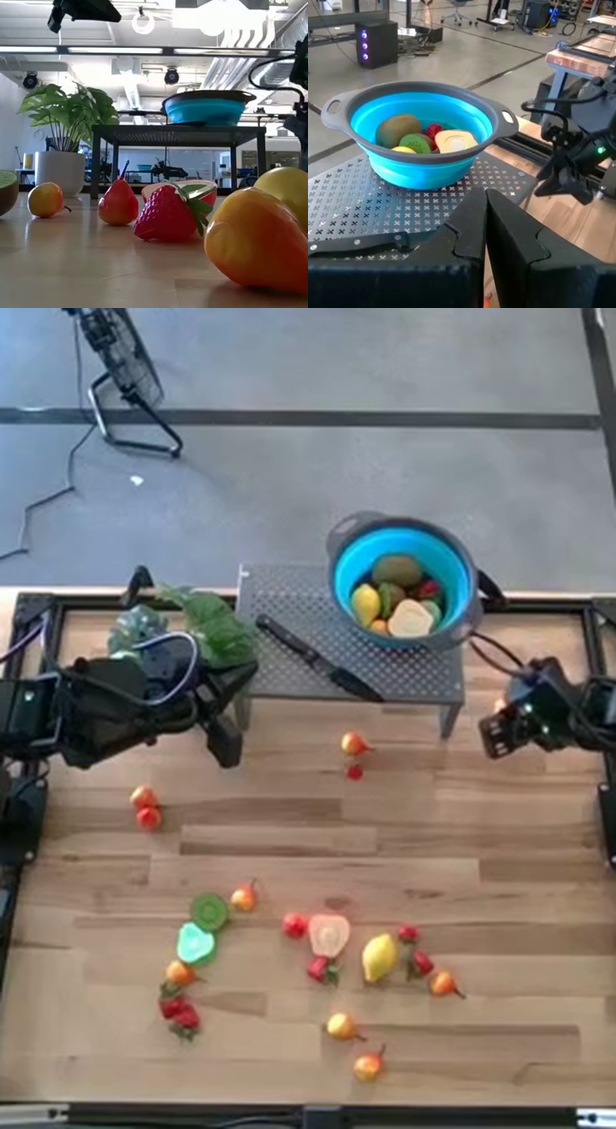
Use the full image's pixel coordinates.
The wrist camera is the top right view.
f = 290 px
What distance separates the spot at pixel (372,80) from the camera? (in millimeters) The spot at pixel (372,80) sits about 3026 mm away.
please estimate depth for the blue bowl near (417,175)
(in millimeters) Roughly 331 mm.
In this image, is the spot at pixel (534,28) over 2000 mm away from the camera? yes
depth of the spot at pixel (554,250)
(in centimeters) It's 6.2 cm away.
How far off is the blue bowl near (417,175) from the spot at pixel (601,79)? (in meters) Around 0.276 m, point to point.
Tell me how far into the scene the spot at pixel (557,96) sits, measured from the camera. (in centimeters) Looks like 169.5 cm.
